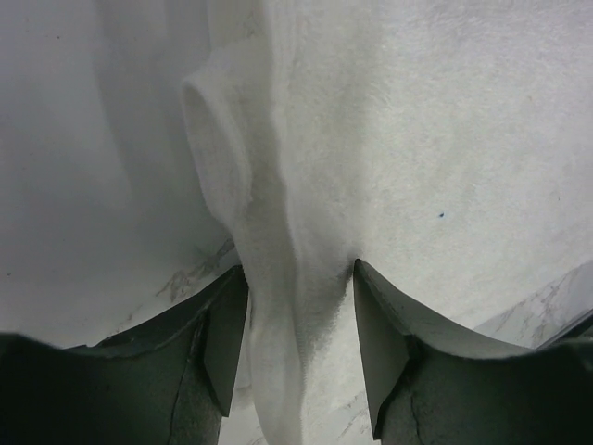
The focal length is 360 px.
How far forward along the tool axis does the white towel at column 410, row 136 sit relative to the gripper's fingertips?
1.1 inches
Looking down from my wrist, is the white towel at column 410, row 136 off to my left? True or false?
false
